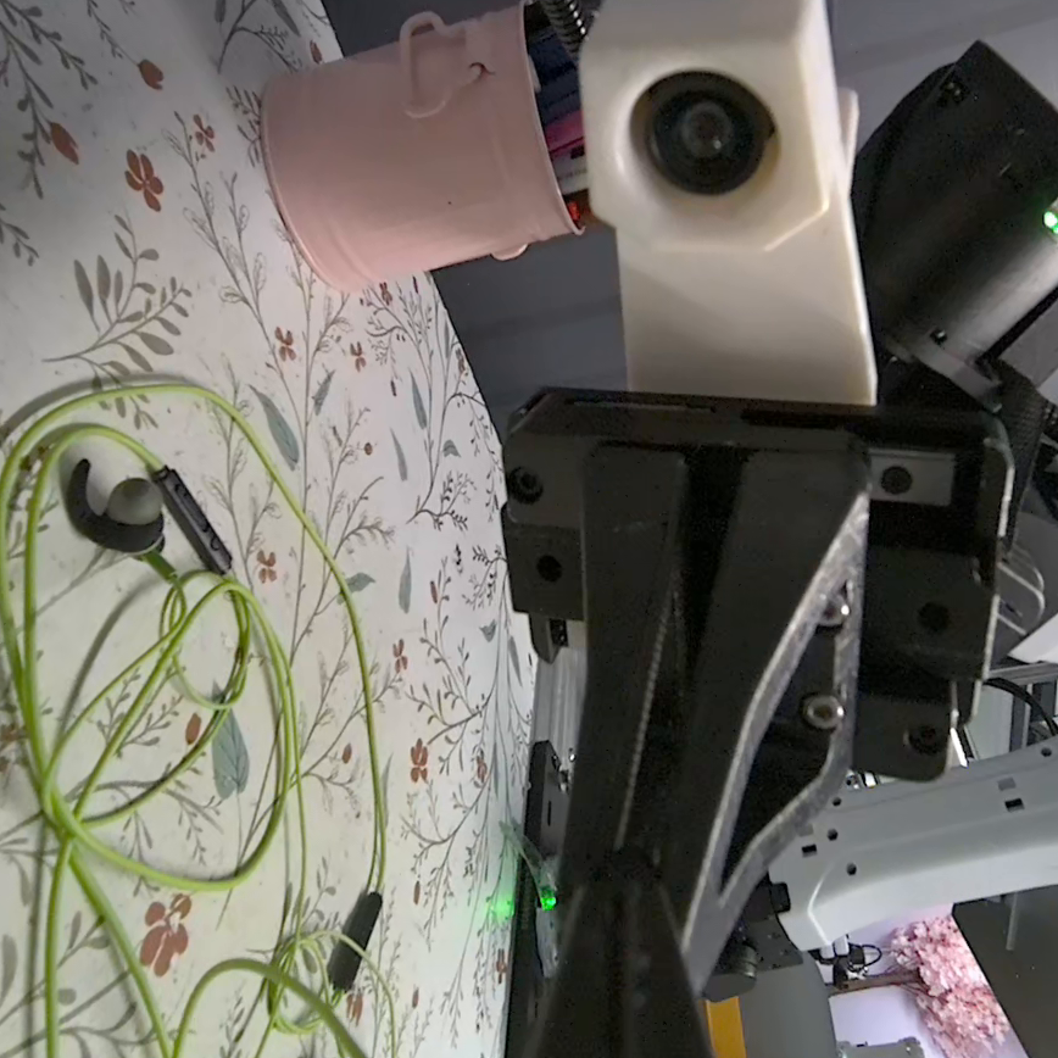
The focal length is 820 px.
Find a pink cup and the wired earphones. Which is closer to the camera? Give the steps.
Pink cup: pixel (407, 161), depth: about 32.9 cm
Wired earphones: pixel (121, 518), depth: about 21.1 cm
Comparison: 21.1 < 32.9
Closer: wired earphones
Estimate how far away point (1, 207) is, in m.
0.207
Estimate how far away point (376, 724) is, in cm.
34.3
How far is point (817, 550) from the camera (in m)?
0.131
